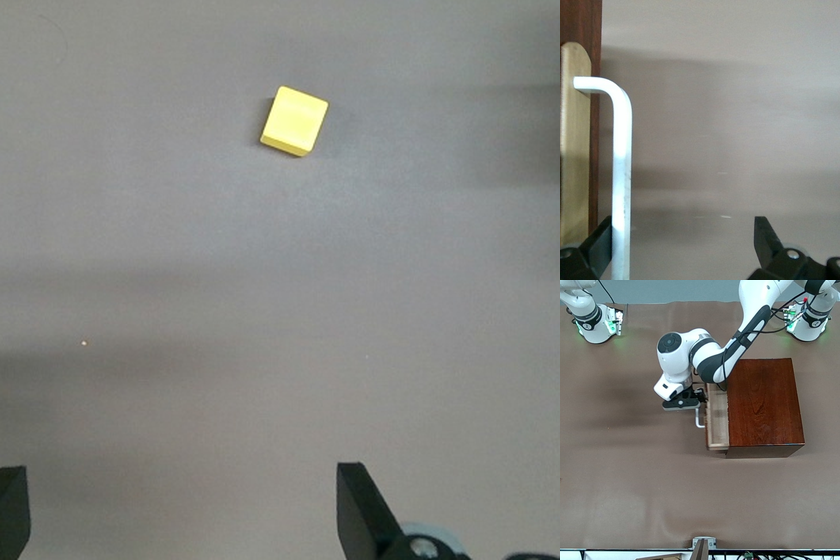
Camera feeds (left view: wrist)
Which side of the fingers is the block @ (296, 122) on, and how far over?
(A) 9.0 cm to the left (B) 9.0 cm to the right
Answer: B
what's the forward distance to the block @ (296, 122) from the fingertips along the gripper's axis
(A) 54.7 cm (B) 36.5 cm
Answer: B
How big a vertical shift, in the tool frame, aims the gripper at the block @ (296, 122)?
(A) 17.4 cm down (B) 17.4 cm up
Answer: B
